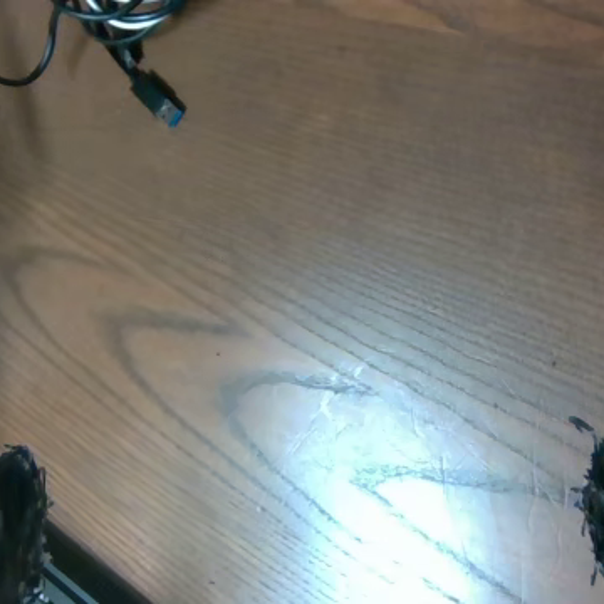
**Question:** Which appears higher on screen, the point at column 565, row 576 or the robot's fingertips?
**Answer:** The robot's fingertips

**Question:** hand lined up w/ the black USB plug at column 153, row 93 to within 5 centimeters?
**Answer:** Nope

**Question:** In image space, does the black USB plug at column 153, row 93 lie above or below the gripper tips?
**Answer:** Above

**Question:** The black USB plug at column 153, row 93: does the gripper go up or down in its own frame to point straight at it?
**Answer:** Up

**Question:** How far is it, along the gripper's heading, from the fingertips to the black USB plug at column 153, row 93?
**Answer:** 279 millimeters

